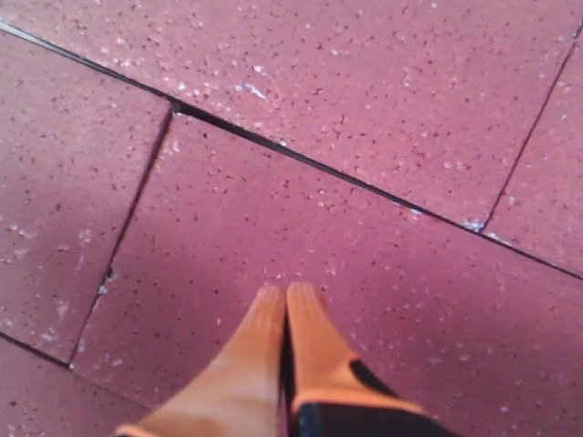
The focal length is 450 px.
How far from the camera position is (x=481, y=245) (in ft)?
0.563

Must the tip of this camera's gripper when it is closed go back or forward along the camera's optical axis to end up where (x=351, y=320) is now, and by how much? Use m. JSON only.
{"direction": "forward", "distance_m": 0.058}

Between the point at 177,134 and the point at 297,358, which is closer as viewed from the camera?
the point at 297,358

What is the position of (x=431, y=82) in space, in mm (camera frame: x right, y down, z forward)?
(54, -44, 171)

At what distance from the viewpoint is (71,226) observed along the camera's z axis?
18.9cm

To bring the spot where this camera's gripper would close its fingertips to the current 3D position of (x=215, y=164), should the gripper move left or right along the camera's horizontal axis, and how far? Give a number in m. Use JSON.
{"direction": "left", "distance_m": 0.030}

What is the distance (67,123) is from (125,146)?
0.026m

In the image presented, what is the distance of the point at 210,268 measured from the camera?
0.601ft

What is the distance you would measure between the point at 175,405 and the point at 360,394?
2.8cm

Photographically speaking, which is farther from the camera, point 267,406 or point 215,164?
point 215,164

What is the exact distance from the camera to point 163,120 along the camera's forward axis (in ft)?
0.599

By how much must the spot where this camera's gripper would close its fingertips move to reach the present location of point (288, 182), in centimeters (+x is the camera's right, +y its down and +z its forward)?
(0.0, -3.9, 5.8)

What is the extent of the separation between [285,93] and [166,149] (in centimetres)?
5.4

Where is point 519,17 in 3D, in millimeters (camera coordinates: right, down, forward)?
(85, -67, 167)

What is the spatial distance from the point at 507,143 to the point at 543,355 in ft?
0.266

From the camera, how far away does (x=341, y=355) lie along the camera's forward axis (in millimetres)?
83

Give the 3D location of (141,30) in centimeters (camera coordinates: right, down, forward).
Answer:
(-6.0, -6.8, 18.3)

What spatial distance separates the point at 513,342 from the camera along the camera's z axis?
17.2 cm

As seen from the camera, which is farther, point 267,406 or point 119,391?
point 119,391

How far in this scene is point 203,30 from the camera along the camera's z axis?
7.09 inches

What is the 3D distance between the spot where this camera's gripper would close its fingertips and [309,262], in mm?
60

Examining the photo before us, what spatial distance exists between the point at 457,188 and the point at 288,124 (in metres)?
0.069

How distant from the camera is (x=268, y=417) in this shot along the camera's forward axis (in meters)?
0.063

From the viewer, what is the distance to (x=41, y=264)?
191 mm

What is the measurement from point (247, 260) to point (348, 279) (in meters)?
0.041

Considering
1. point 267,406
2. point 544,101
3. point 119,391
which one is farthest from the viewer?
point 119,391

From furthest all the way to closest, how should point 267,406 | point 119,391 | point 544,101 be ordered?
point 119,391
point 544,101
point 267,406
